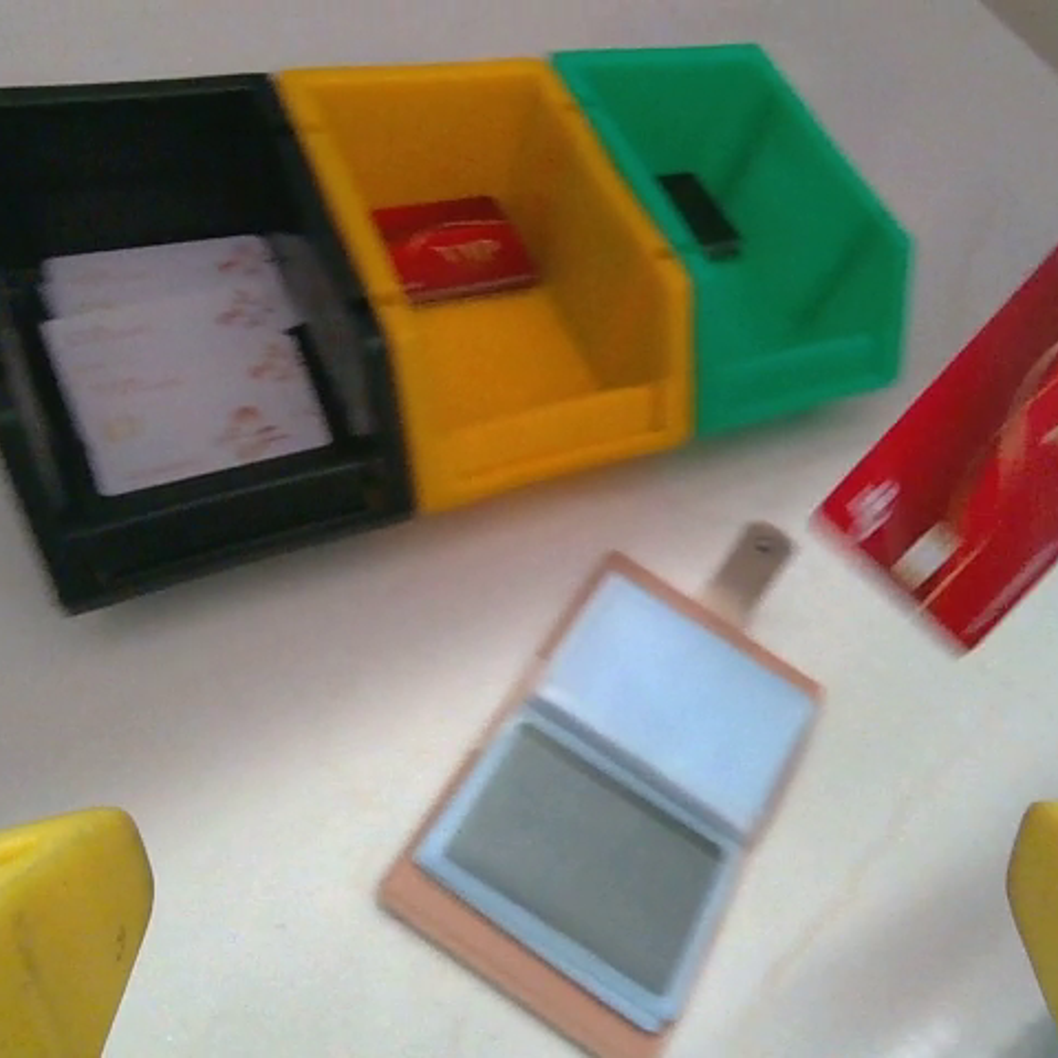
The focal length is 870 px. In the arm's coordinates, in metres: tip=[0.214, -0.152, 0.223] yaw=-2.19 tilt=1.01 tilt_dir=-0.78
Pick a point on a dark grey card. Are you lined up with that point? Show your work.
Dark grey card: pixel (585, 851)
Where the gripper would land, going straight down: (412, 981)
Offset right in the image: about 0.054 m
Offset up in the image: about 0.038 m
Image right, in the arm's axes = (cos(yaw), sin(yaw)) = (cos(-2.19), sin(-2.19)) = (-0.580, -0.814)
Image up, in the arm's axes = (-sin(yaw), cos(yaw)) = (0.814, -0.580)
Move = offset right * image right + offset up * image up = 0.054 * (-0.580, -0.814) + 0.038 * (0.814, -0.580) = (0.000, -0.066) m
New position = tip + move = (0.214, -0.152) + (0.000, -0.066) = (0.214, -0.218) m
Length of the move = sqrt(0.000^2 + (-0.066)^2) = 0.066 m
Lined up (within 0.02 m)? 0.066 >= 0.02, so no
